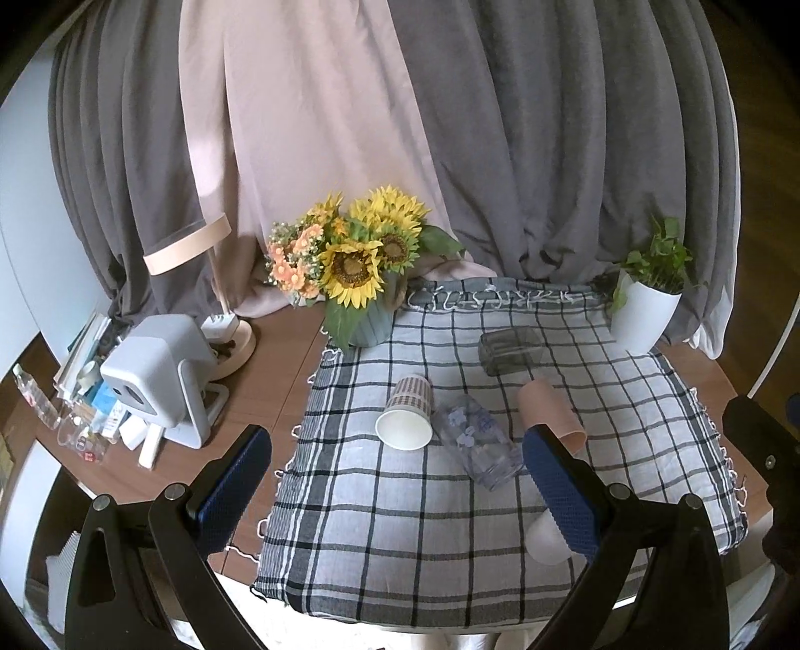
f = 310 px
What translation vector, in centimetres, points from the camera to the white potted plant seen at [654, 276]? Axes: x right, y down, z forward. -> (46.8, -11.5, 40.4)
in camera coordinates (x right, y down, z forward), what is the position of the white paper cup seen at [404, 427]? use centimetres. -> (0.9, 11.1, 37.7)
